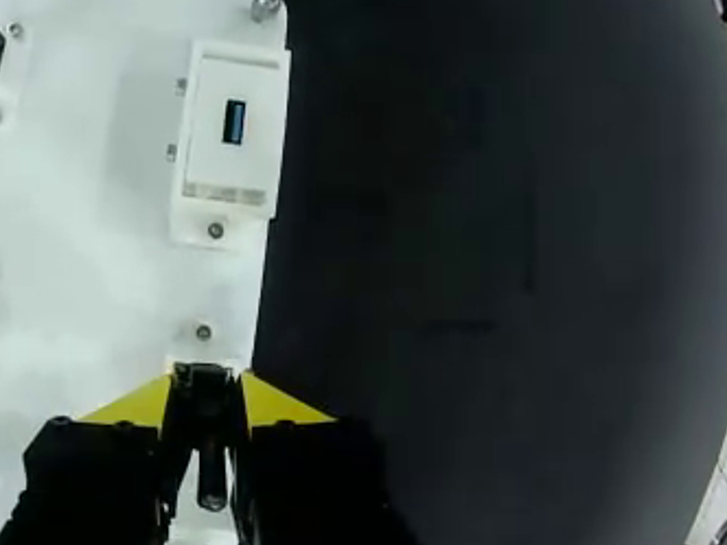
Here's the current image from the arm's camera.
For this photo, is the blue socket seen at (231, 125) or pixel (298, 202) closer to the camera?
The blue socket seen at (231, 125)
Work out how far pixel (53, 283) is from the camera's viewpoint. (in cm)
12 cm
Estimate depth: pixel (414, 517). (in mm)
177 mm
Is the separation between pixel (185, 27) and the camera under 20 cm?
Yes
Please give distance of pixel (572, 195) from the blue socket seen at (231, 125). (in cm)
16 cm
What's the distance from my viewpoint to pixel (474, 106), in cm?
18 cm
